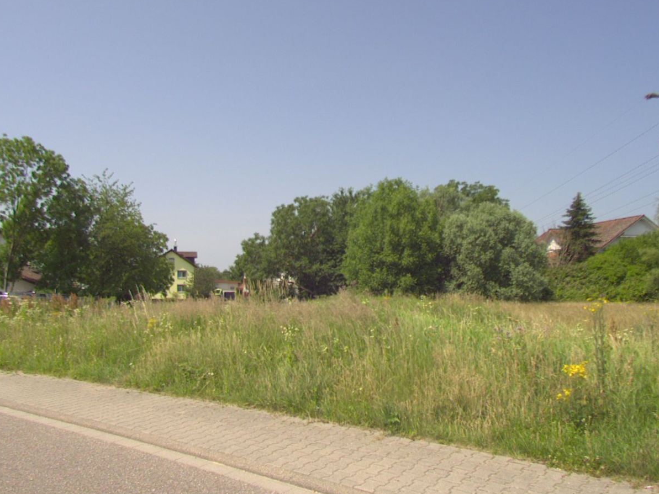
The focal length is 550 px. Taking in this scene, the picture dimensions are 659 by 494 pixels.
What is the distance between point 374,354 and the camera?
21.9 ft

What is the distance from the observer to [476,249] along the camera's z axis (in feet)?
150

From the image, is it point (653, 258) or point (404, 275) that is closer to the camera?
point (404, 275)

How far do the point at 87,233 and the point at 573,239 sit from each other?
2075 inches

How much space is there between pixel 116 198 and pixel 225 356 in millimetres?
53096

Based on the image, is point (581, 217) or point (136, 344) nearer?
point (136, 344)

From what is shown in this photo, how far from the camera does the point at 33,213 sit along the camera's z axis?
50.9 meters

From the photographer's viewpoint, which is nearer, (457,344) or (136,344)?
(457,344)

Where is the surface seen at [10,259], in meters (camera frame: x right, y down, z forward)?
(-30.51, 1.15, 50.96)

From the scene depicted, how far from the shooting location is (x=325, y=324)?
725cm

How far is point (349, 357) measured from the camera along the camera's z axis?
6.82 m

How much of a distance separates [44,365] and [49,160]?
4939 centimetres

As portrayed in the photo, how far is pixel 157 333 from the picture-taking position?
912 cm

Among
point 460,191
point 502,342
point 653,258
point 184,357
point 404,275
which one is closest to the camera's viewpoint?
point 502,342

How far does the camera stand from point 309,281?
58.0m

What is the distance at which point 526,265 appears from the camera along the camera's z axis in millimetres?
44832

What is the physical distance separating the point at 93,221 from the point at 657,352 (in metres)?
55.4

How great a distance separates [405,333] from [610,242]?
73.6m

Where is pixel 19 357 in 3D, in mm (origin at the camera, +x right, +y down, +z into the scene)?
(-5600, 1926, 9517)

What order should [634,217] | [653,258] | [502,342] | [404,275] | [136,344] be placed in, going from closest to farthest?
[502,342]
[136,344]
[404,275]
[653,258]
[634,217]

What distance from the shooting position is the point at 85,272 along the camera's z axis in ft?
175

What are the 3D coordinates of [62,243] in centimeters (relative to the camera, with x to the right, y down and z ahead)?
(-2614, -34, 5257)

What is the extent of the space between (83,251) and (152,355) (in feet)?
185
